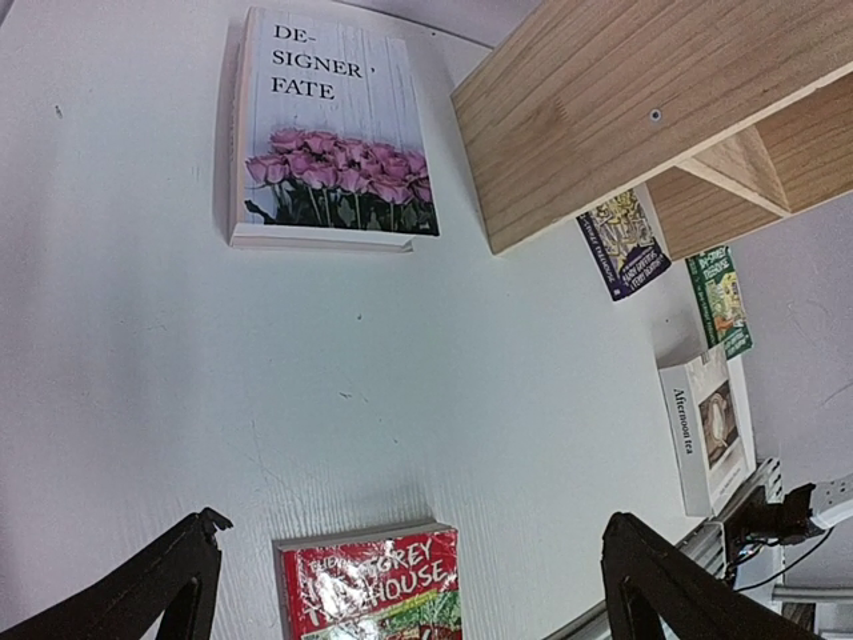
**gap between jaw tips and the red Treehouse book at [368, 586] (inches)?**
The fingertips are 9.2 inches from the red Treehouse book at [368, 586].

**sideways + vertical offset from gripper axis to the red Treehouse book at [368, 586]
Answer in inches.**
Aligning the claw with the red Treehouse book at [368, 586] in the gripper frame takes 1.3 inches left and 8.1 inches down.

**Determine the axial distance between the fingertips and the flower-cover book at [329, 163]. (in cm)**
Around 27.7 centimetres forward.

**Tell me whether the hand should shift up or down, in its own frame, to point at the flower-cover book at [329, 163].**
In the gripper frame, pointing straight at the flower-cover book at [329, 163] requires the gripper to move up.

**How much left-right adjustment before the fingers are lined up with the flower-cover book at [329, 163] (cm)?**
6.3 centimetres left.

